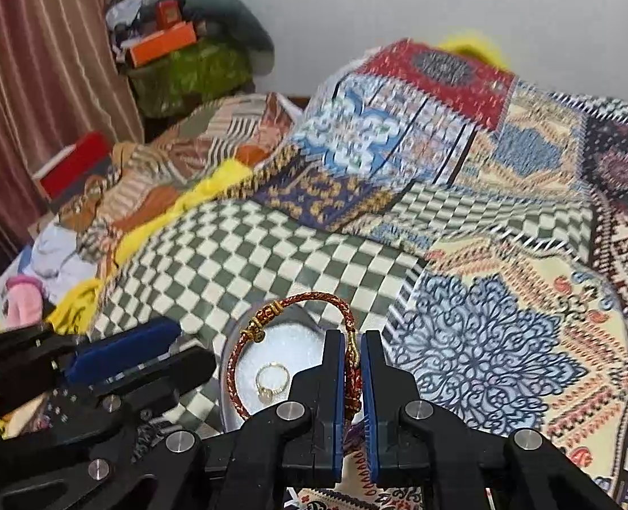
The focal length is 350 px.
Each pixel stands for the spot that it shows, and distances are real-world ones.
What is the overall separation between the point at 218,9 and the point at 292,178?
128.2cm

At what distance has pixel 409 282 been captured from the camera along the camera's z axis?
23.0 centimetres

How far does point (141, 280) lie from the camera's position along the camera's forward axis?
0.28 m

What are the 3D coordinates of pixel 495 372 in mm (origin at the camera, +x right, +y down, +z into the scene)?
(110, 73, 186)

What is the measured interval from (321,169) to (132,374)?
33.1 cm

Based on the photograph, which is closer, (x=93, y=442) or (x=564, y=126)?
(x=93, y=442)

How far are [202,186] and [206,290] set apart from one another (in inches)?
12.42

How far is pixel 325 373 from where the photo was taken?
9.4 cm

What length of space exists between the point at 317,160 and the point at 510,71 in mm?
1065

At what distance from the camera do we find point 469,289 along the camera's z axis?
221 mm

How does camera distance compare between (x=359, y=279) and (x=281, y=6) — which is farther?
(x=281, y=6)

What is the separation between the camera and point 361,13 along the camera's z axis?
1129 mm

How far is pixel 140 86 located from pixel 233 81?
0.46 meters

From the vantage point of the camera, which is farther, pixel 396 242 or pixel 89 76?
pixel 89 76

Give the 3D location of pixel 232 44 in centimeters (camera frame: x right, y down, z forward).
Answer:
(-38.9, -95.1, 136.1)

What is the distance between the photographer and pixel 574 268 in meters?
0.22

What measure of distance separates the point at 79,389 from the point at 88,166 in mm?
1135

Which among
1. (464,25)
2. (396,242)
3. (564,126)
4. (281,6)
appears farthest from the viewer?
(281,6)

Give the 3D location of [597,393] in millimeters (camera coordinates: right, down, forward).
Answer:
(155, 78, 136)

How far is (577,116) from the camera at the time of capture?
1.425ft

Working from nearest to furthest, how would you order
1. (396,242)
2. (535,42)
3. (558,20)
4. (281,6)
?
(396,242) < (558,20) < (535,42) < (281,6)

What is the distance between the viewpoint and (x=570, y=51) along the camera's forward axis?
2.630ft

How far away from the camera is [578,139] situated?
1.389ft
